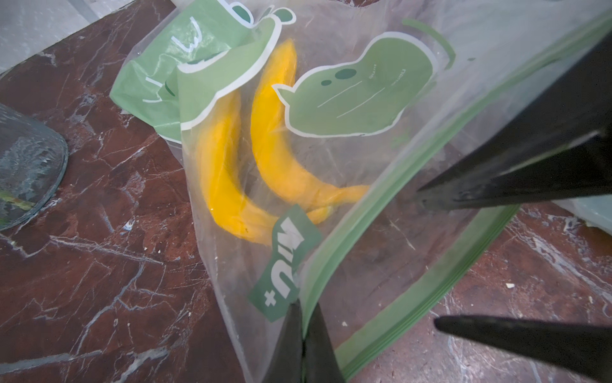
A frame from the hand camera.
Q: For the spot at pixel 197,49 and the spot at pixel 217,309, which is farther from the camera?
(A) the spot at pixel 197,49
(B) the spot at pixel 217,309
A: (A) the spot at pixel 197,49
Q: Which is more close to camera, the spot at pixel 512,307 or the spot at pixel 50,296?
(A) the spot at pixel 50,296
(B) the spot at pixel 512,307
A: (B) the spot at pixel 512,307
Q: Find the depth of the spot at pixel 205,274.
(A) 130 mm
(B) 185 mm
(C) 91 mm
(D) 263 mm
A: (B) 185 mm
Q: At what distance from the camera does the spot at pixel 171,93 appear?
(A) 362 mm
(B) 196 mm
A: (B) 196 mm
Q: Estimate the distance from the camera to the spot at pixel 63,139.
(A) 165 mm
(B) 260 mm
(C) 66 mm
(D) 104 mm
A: (B) 260 mm
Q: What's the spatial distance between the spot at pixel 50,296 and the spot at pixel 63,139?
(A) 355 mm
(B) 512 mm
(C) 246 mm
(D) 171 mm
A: (D) 171 mm
